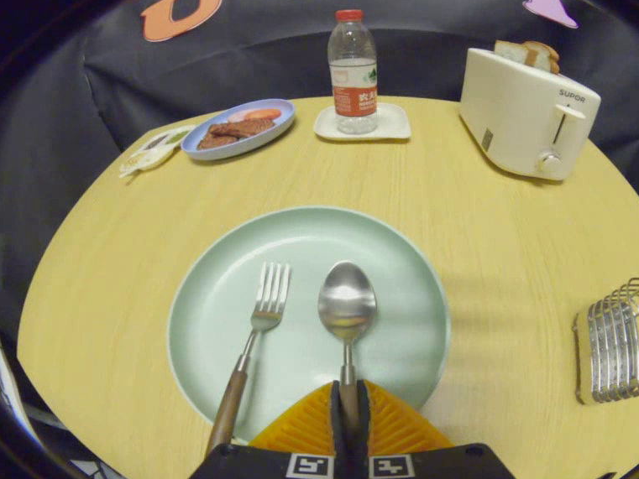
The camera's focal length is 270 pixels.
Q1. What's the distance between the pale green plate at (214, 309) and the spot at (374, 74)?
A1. 36.0 centimeters

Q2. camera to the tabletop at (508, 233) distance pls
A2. 21.5 centimeters

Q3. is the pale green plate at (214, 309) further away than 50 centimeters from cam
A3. No

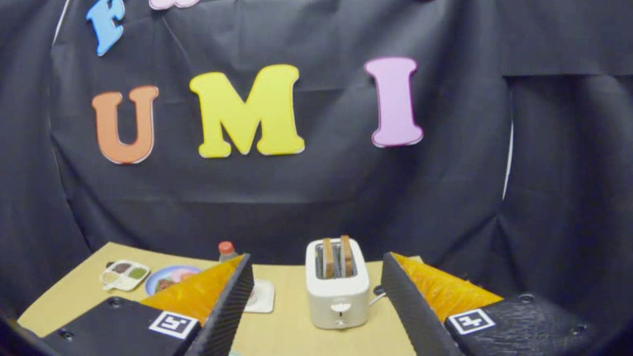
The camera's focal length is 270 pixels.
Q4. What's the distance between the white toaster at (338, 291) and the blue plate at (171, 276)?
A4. 51.8 centimeters

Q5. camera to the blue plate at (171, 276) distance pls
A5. 65.8 centimeters

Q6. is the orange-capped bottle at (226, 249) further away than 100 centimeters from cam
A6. No

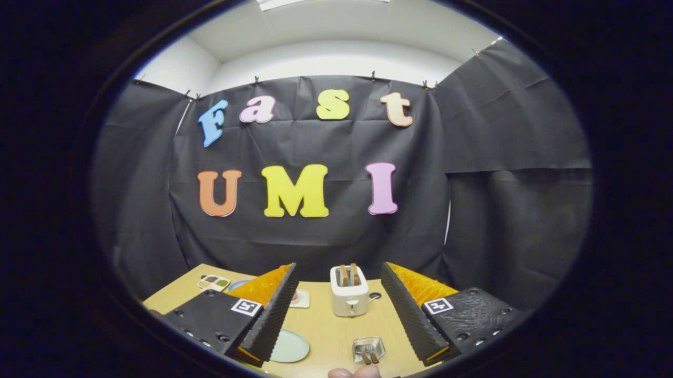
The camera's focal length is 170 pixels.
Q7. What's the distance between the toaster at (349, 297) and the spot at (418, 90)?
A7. 143.2 centimeters

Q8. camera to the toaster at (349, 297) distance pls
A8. 43.6 centimeters

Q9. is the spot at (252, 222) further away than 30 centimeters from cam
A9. Yes

